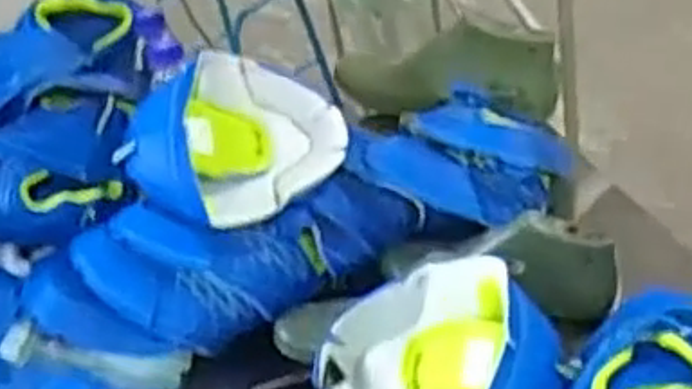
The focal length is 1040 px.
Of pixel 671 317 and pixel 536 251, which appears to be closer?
pixel 671 317

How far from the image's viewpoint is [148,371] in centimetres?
91.5

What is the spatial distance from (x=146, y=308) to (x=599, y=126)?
6.241 feet

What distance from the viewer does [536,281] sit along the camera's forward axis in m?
0.85

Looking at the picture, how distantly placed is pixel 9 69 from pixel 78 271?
179 mm

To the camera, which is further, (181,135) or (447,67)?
(447,67)

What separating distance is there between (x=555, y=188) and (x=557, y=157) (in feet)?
0.16

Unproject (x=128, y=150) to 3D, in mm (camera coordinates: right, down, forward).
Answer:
(-182, -37, 899)

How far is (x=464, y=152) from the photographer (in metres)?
1.00

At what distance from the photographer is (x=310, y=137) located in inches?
38.10

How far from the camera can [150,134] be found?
0.89 meters

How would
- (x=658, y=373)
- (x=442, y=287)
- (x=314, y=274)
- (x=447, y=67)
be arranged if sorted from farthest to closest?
(x=447, y=67), (x=314, y=274), (x=442, y=287), (x=658, y=373)

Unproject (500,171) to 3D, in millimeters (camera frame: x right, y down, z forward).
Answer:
(145, -21, 975)

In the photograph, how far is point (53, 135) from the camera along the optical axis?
940 mm

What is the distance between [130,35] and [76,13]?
2.08 inches

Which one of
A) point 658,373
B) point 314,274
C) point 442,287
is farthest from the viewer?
point 314,274

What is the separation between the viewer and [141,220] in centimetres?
91.1

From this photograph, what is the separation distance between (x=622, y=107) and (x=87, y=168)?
76.75 inches

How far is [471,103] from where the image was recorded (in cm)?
109.1

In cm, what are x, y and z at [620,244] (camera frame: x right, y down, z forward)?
(27.5, 5.0, 102.4)

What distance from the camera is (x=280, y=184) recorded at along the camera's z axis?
918 mm

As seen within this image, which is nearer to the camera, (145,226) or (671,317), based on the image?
(671,317)

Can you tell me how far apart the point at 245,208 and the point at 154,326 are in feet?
0.41
